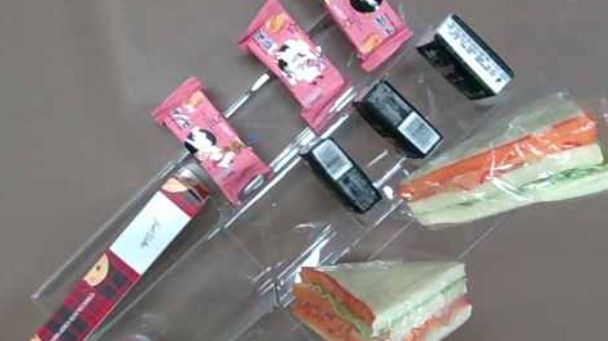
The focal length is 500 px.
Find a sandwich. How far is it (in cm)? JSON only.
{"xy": [381, 312], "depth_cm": 31.9}
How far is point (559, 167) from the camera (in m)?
0.316
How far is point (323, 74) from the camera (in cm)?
48.1
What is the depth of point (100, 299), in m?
0.473
